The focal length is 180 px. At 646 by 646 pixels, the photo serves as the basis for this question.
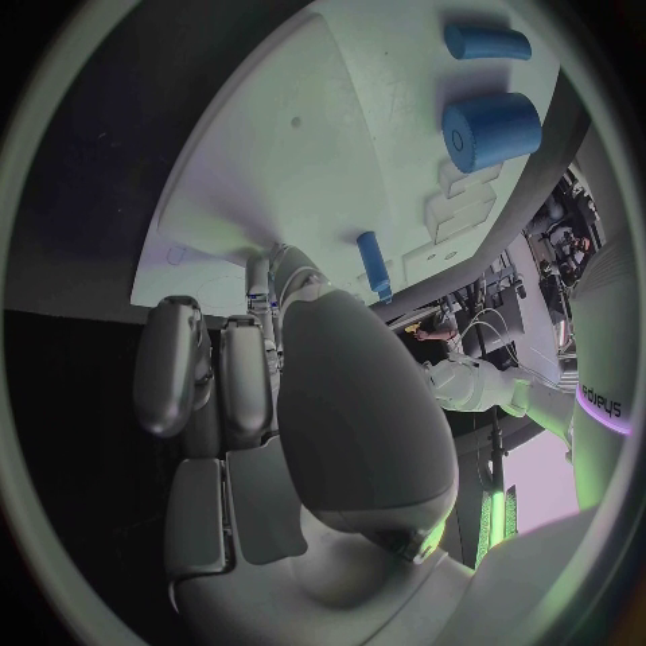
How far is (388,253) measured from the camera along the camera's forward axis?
0.642ft

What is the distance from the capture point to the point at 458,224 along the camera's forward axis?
5.38 inches

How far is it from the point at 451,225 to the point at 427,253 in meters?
0.071

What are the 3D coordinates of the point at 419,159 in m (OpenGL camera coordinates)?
(0.067, 0.086, -0.090)

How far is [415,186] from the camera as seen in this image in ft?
0.366

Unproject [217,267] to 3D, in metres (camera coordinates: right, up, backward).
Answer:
(-0.083, 0.036, -0.135)

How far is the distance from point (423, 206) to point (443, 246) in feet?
0.313

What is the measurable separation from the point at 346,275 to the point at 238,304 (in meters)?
0.130

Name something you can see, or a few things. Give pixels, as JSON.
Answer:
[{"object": "task board", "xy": [337, 150]}]

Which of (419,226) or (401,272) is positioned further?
(401,272)

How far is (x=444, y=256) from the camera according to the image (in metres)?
0.230

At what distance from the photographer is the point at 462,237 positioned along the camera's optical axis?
187mm

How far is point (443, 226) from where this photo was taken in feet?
0.438

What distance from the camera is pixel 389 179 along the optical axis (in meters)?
0.104

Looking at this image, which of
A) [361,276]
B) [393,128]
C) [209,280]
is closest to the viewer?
[393,128]

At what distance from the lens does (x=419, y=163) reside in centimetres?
9.3

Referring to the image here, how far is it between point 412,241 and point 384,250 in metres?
0.037

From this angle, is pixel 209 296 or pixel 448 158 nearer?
pixel 448 158
